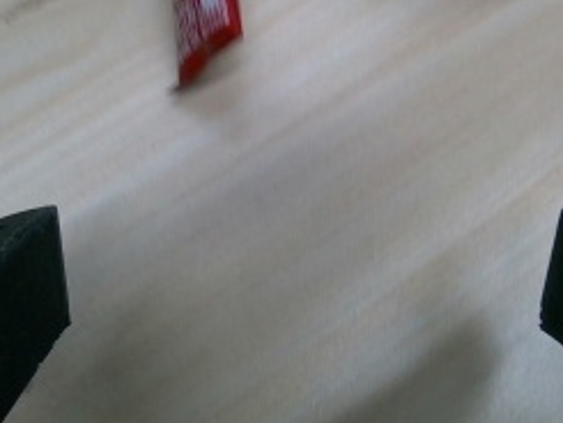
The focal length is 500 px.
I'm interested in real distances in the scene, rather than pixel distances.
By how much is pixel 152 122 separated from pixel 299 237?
1.85 inches

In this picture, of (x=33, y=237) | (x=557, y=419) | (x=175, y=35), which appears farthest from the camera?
(x=175, y=35)

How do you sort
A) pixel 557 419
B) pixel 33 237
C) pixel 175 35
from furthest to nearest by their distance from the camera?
pixel 175 35 → pixel 557 419 → pixel 33 237

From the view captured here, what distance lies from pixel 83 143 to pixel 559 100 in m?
0.122

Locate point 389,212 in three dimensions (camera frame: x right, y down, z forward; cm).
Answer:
(2.5, 0.0, 11.9)

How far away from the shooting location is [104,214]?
0.116m

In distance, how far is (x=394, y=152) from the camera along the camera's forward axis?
124mm

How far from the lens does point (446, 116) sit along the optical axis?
0.128 metres

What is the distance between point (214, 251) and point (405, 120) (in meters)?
0.058

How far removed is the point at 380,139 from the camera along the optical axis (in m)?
0.125

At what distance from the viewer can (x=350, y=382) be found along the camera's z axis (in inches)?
4.22

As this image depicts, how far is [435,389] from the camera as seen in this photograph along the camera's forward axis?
10.7cm

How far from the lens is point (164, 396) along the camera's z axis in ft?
0.343

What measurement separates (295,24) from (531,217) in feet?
0.256

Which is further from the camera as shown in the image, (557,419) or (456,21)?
(456,21)

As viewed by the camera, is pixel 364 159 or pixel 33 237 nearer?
pixel 33 237

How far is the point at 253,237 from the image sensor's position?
116 millimetres

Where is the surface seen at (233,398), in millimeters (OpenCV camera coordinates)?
(-10, 39, 105)

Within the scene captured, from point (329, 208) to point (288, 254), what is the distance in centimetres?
1.5

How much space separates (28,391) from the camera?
0.338ft

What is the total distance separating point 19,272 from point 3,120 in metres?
0.068

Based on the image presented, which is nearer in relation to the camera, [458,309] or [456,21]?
[458,309]

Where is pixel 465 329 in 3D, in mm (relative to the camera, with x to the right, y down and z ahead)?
(40, 26, 112)
